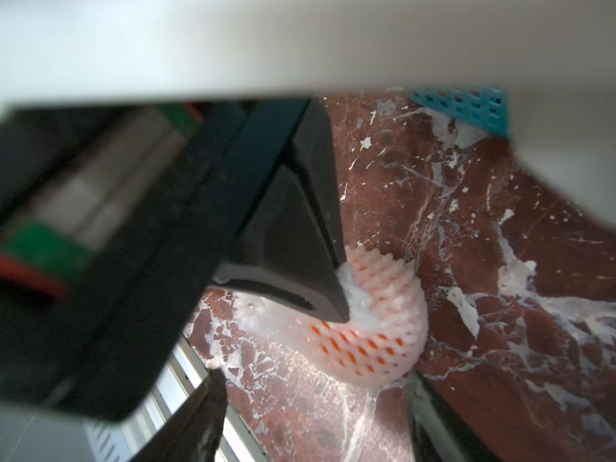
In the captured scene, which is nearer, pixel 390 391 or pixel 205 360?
pixel 390 391

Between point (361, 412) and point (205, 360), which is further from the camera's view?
point (205, 360)

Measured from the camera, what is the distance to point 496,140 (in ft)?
0.55

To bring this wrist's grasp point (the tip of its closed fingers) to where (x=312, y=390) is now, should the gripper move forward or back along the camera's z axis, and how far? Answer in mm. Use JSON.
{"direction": "forward", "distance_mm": 81}

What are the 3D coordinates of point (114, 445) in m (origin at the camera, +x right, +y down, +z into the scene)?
(-0.172, 0.178, 0.233)

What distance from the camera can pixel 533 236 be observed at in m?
0.15

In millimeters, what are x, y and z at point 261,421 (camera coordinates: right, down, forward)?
(-33, 127, 186)

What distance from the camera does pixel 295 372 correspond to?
18.5 centimetres

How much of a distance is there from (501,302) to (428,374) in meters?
0.06

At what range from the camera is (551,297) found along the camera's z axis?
0.14 meters

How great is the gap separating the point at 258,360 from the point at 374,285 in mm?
126

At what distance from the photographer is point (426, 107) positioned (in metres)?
0.19

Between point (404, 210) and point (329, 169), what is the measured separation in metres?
0.12

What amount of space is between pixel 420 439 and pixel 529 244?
0.409 feet

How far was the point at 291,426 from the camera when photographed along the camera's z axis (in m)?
0.18

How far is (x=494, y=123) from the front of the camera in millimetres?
155

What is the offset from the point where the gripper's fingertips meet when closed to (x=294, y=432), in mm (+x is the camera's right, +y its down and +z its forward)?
(-11, 75, 79)

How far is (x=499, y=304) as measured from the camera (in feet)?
0.47

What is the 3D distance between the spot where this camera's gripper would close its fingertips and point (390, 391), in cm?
8.8

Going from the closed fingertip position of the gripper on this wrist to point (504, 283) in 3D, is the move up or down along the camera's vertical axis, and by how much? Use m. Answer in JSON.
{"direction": "up", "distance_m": 0.023}

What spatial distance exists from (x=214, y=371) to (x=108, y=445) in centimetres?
24.1

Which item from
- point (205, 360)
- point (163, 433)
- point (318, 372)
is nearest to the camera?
point (163, 433)

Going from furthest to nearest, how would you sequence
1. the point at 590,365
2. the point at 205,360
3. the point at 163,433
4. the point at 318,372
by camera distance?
the point at 205,360
the point at 318,372
the point at 590,365
the point at 163,433

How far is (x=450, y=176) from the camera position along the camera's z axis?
0.17m

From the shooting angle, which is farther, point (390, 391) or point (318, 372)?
point (318, 372)

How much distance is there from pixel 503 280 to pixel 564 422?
6.5 cm

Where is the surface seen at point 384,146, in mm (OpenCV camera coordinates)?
(60, -61, 203)
